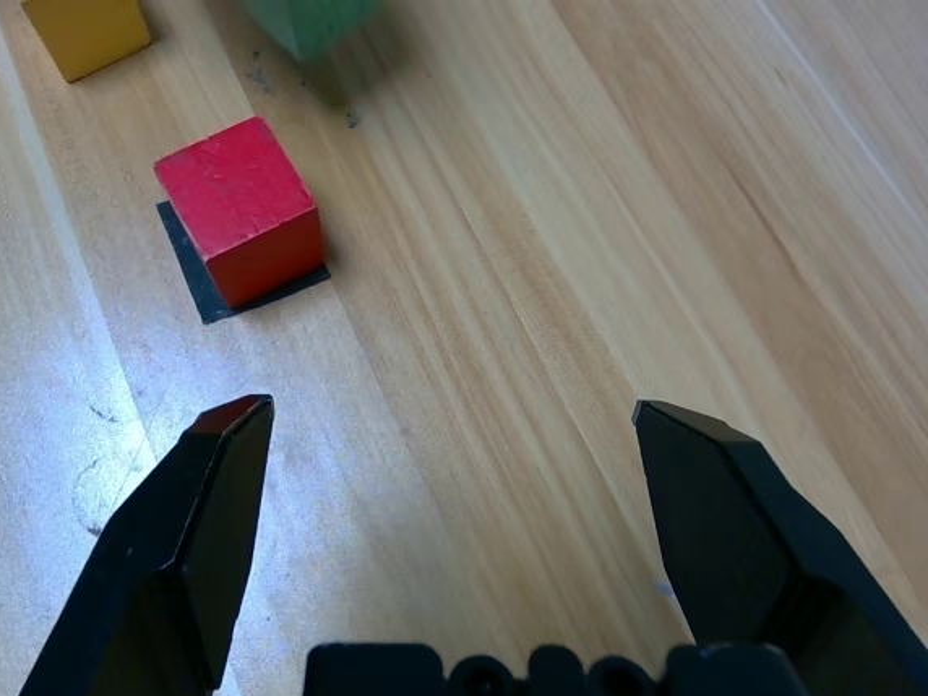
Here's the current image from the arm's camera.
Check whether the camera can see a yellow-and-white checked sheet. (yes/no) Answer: no
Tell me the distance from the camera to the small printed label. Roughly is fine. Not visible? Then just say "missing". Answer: missing
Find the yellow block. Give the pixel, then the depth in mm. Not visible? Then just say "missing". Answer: x=88, y=33, 244 millimeters
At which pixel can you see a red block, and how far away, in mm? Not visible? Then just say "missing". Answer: x=239, y=208, 201 millimeters
